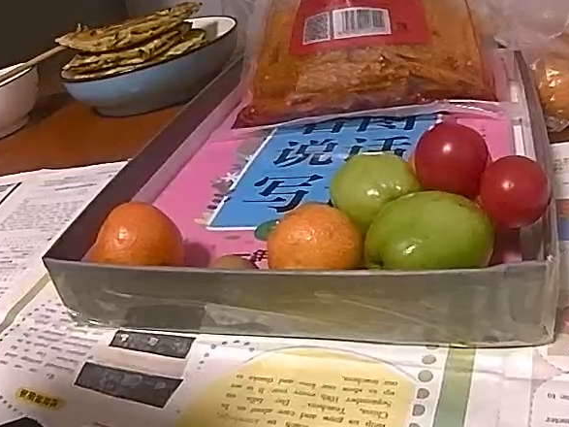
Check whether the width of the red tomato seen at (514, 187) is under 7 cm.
yes
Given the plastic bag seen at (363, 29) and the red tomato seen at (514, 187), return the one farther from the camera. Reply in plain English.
Of the plastic bag seen at (363, 29) and the red tomato seen at (514, 187), the camera is farther from the plastic bag.
